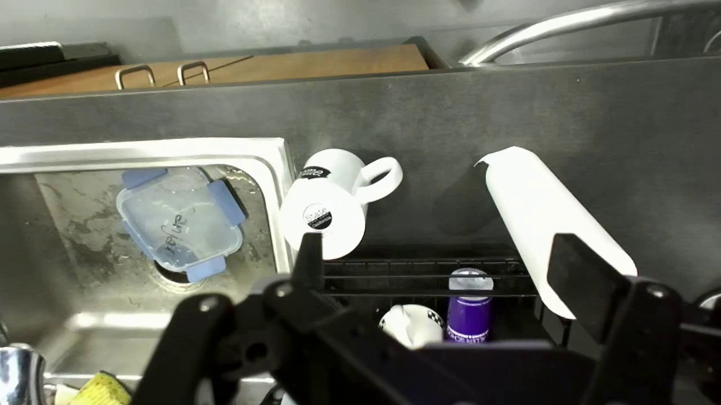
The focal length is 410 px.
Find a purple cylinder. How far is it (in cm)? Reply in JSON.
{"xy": [469, 308], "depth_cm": 45.5}
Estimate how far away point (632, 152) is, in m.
0.466
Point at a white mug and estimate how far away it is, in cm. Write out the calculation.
Position in the image: (331, 193)
Edge pixels: (300, 173), (365, 218)
Size in the image = sqrt((365 - 300)**2 + (218 - 173)**2) = 79 px
Real size ~ 8.2 cm
Distance from the camera = focal length * real size / size in the image = 410 * 8.2 / 79 = 42.6 cm
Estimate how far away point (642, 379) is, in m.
0.076
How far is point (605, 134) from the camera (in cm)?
45.9
